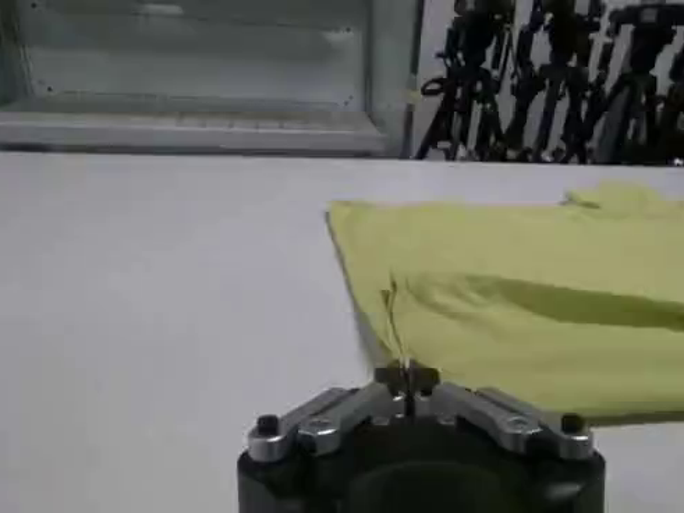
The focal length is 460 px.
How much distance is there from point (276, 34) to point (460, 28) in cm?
50.3

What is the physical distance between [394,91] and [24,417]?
967 millimetres

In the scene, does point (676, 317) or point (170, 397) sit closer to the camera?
point (170, 397)

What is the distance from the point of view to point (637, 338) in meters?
0.267

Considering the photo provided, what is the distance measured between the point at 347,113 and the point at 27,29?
2.730ft

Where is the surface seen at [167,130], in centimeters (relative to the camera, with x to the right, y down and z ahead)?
(-36.6, -26.6, 100.3)

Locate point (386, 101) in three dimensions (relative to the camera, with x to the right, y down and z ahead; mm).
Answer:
(108, -370, 1094)

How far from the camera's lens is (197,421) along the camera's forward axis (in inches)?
8.28

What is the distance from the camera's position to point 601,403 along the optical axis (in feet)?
0.716

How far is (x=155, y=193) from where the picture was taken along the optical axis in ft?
1.569

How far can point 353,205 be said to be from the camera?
0.450m

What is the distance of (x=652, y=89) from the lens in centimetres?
128.8

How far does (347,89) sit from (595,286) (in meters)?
1.177

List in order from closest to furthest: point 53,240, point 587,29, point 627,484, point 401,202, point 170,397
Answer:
point 627,484
point 170,397
point 53,240
point 401,202
point 587,29

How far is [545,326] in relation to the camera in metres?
0.278

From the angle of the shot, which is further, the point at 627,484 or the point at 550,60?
the point at 550,60

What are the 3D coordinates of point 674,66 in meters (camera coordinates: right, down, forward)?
(1.123, -0.642, 1.464)

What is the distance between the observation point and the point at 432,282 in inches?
12.32

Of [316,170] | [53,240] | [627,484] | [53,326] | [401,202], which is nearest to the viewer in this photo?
[627,484]

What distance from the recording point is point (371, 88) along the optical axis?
4.049ft

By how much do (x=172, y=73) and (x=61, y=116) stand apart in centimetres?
34.5

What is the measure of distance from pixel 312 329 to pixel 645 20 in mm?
1447

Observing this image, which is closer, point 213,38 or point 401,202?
point 401,202
